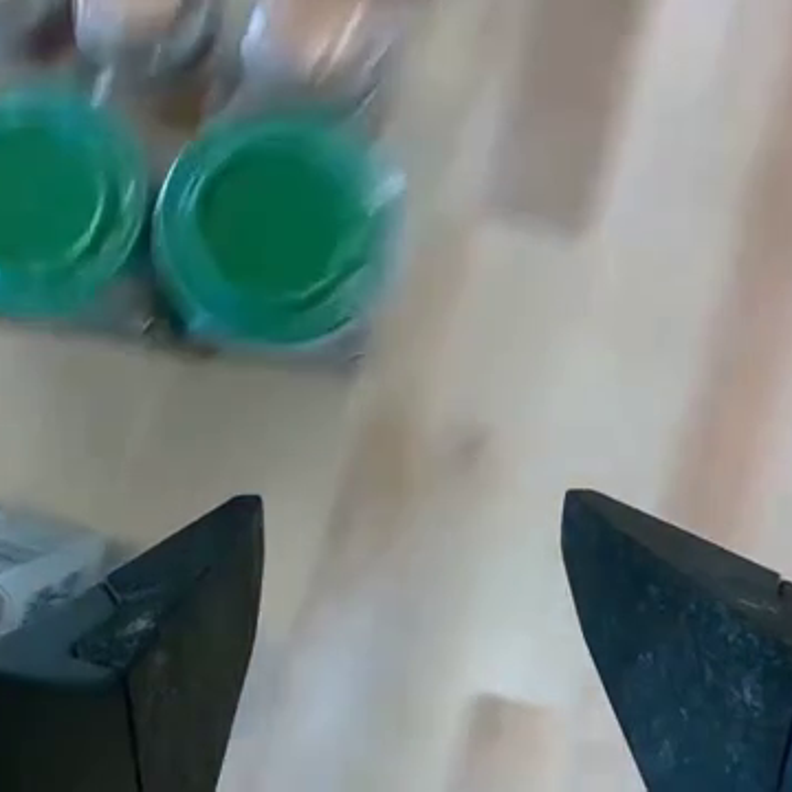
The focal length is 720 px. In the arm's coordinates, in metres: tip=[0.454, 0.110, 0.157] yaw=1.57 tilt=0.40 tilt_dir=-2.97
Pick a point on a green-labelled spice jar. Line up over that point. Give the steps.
Green-labelled spice jar: pixel (31, 196)
Spot straight below the gripper: (401, 471)
Gap right in the image ≈ -0.065 m
Gap up in the image ≈ 0.057 m
Image right, in the arm's axes = (cos(yaw), sin(yaw)) = (cos(1.57), sin(1.57)) = (0.001, 1.000)
Image up, in the arm's axes = (-sin(yaw), cos(yaw)) = (-1.000, 0.001)
Move = gap right × image right + gap up × image up = -0.065 × (0.001, 1.000) + 0.057 × (-1.000, 0.001) = (-0.057, -0.065) m
New position = tip + move = (0.454, 0.110) + (-0.057, -0.065) = (0.397, 0.045) m
Distance to move = √((-0.057)² + (-0.065)²) = 0.086 m
Lined up to begin with (within 0.02 m)? 0.086 ≥ 0.02, so no
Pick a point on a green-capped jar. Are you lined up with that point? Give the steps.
Green-capped jar: pixel (280, 194)
Spot straight below the gripper: (401, 471)
Gap right in the image ≈ -0.022 m
Gap up in the image ≈ 0.057 m
Image right, in the arm's axes = (cos(yaw), sin(yaw)) = (cos(1.57), sin(1.57)) = (0.001, 1.000)
Image up, in the arm's axes = (-sin(yaw), cos(yaw)) = (-1.000, 0.001)
Move = gap right × image right + gap up × image up = -0.022 × (0.001, 1.000) + 0.057 × (-1.000, 0.001) = (-0.057, -0.022) m
New position = tip + move = (0.454, 0.110) + (-0.057, -0.022) = (0.397, 0.088) m
Distance to move = √((-0.057)² + (-0.022)²) = 0.061 m
Lined up (within 0.02 m)? 0.061 ≥ 0.02, so no
